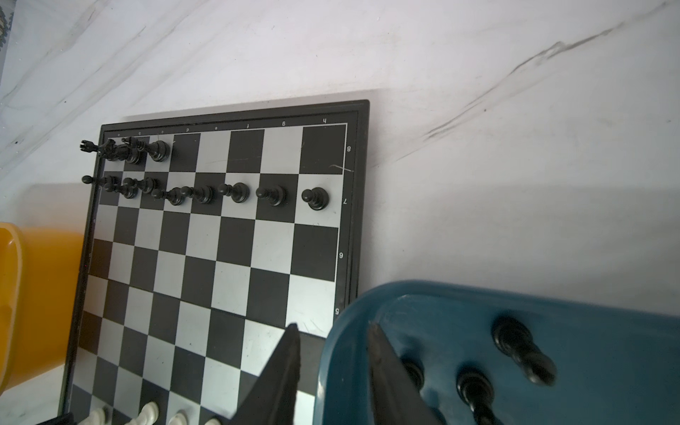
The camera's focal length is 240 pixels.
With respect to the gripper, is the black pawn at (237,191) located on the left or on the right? From what I can see, left.
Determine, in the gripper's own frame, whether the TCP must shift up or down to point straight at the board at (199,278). It's down in the gripper's frame.
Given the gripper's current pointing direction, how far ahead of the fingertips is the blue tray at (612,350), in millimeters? I'd say 17 millimeters.
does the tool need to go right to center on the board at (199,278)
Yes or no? no
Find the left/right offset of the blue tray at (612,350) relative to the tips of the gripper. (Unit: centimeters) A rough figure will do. Probably 15 centimeters to the right.
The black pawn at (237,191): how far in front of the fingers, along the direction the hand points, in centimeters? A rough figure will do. Roughly 11 centimeters ahead of the tips.
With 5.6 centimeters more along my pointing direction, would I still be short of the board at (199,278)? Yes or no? yes
